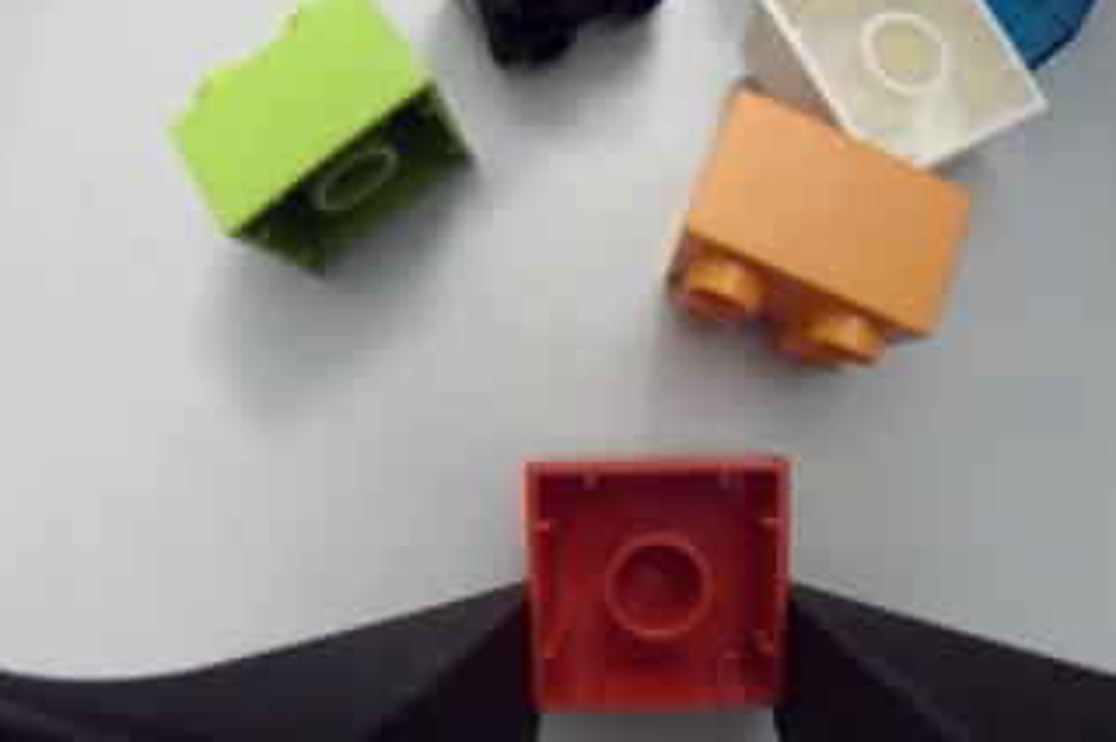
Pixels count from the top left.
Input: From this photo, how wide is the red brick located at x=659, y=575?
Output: 3.0 centimeters
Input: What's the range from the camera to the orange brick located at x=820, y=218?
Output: About 8.7 centimeters.
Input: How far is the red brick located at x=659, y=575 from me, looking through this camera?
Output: Roughly 9.0 centimeters from the viewpoint.
